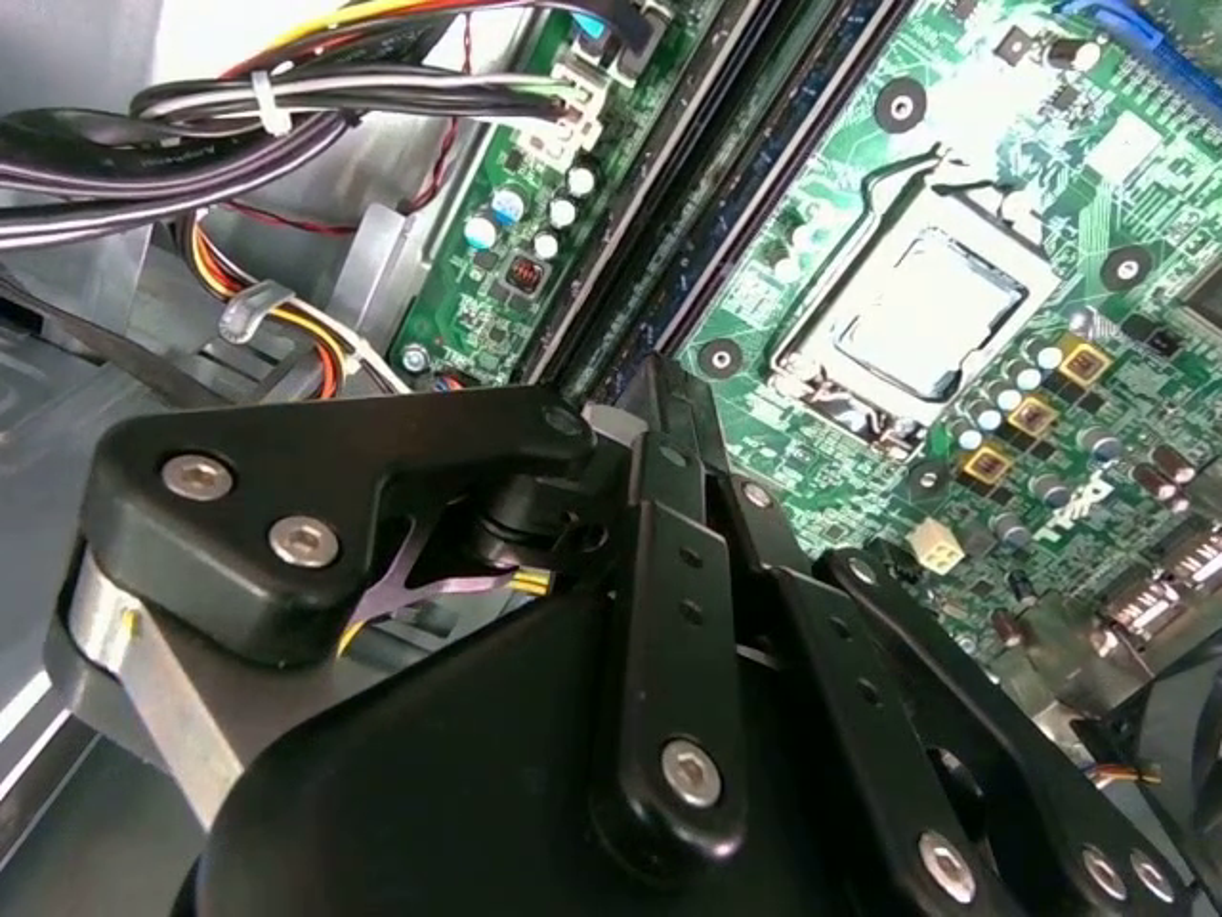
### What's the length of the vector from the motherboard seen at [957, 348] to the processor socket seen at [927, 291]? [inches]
0.8 inches

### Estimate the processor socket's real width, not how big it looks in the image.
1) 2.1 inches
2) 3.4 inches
1)

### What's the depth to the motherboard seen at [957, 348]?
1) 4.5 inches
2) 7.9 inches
2)

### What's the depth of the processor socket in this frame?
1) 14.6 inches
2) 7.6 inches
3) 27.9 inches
2)

